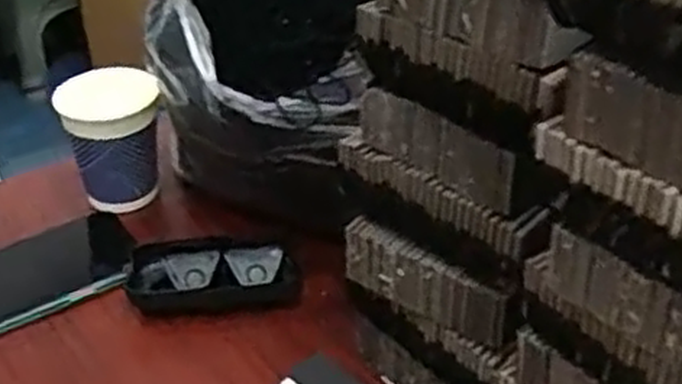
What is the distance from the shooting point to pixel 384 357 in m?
0.51

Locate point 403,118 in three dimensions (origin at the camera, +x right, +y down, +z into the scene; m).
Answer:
(0.029, -0.035, 0.426)

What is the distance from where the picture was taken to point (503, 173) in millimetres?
400

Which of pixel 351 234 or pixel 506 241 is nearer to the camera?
pixel 506 241

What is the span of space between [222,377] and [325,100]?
171 mm

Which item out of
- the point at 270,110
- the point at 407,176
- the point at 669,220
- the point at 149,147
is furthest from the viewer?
the point at 149,147

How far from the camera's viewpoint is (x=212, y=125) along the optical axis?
55.1 centimetres

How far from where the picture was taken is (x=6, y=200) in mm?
659

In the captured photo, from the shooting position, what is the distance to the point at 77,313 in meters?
0.56

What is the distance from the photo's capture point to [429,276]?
0.45 metres

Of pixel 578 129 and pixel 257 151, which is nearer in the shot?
pixel 578 129

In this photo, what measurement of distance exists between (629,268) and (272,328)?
0.861ft

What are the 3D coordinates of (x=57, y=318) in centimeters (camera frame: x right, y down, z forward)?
(-18.0, 8.0, 55.6)

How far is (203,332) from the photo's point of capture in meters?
0.55

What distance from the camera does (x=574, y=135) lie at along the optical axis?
0.33 metres

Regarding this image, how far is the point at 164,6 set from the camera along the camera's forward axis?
56.4 centimetres

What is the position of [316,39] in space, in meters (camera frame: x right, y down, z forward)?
(-0.015, -0.093, 0.547)

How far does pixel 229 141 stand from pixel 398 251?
0.15 m

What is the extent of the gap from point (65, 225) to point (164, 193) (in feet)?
0.25

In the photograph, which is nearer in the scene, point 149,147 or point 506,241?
point 506,241

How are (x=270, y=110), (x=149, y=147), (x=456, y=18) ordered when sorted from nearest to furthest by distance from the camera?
1. (x=456, y=18)
2. (x=270, y=110)
3. (x=149, y=147)

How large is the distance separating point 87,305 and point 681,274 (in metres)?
0.38
